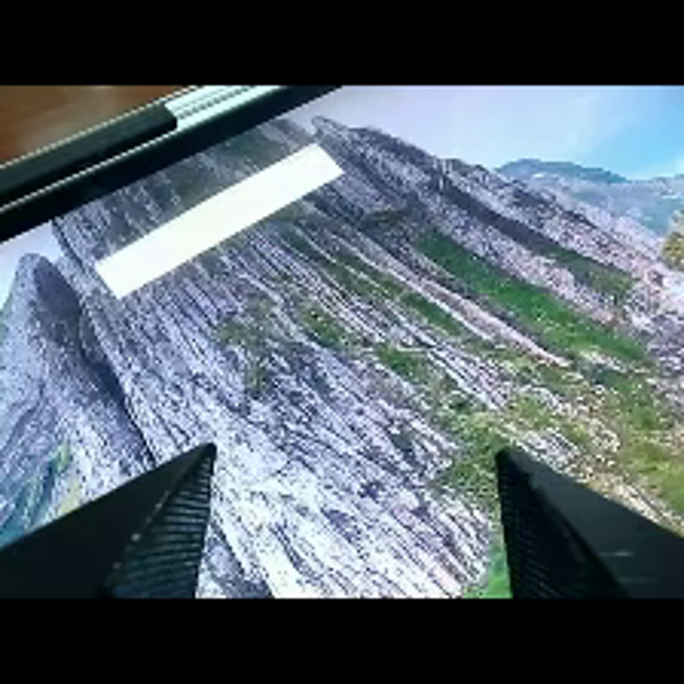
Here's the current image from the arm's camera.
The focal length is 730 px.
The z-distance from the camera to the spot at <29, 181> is 76.0 cm.
